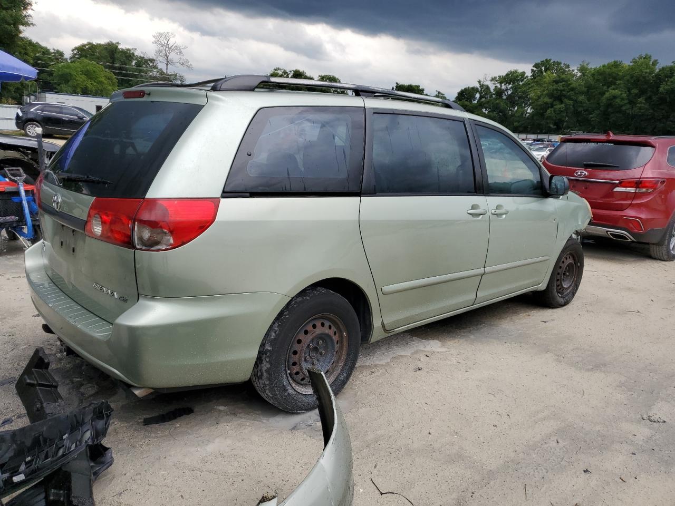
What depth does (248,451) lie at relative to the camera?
2.59 m

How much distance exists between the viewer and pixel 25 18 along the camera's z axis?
36156 millimetres

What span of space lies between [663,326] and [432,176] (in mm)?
2970

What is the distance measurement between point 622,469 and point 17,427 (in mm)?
3078

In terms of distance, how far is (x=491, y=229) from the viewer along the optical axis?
3863mm

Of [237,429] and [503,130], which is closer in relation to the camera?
[237,429]

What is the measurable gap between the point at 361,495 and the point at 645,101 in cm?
6384

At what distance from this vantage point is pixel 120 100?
9.87 ft

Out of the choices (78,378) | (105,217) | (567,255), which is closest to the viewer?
(105,217)

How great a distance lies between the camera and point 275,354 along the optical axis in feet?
8.73

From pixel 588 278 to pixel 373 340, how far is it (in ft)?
13.9

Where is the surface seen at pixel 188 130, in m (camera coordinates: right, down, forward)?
(-0.69, -0.57, 2.44)

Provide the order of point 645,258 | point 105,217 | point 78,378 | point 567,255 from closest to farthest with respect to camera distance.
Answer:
point 105,217
point 78,378
point 567,255
point 645,258

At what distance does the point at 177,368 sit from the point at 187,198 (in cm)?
78

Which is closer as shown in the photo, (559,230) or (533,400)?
(533,400)

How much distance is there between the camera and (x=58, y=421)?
2057 millimetres

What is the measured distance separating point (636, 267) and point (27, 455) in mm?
7412

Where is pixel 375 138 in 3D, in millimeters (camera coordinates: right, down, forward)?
(230, -690, 3156)

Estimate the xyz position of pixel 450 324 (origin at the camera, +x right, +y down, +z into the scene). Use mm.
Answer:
(983, 624, 4582)

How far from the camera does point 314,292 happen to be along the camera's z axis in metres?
2.80

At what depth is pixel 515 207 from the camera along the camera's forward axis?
4.09 m

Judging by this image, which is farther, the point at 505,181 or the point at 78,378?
the point at 505,181

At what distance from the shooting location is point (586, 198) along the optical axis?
754 centimetres
